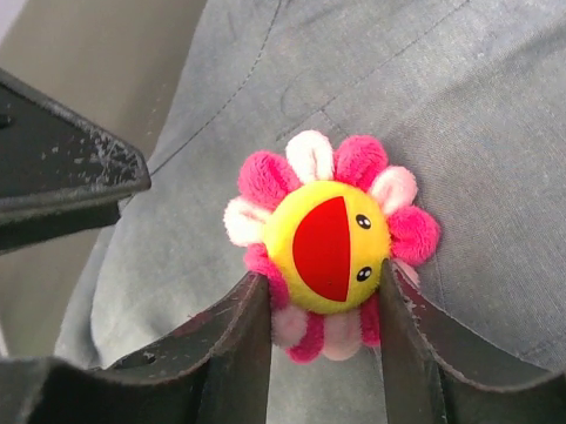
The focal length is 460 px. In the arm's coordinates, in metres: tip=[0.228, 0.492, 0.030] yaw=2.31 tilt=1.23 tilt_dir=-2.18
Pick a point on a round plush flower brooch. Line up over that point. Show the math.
Round plush flower brooch: pixel (325, 247)
Spot straight below the gripper: (330, 271)
Error right in the image ≈ 0.009 m
Error up in the image ≈ 0.004 m
Image right, in the arm's axes = (cos(yaw), sin(yaw)) = (cos(2.31), sin(2.31)) = (-0.674, 0.739)
Image up, in the arm's axes = (-sin(yaw), cos(yaw)) = (-0.739, -0.674)
Move = error right × image right + error up × image up = 0.009 × (-0.674, 0.739) + 0.004 × (-0.739, -0.674) = (-0.009, 0.004) m
Goal = tip + move = (0.228, 0.492) + (-0.009, 0.004) = (0.219, 0.496) m
Length of the move = √((-0.009)² + 0.004²) = 0.010 m
Lined up already (within 0.02 m)? 0.010 < 0.02, so yes
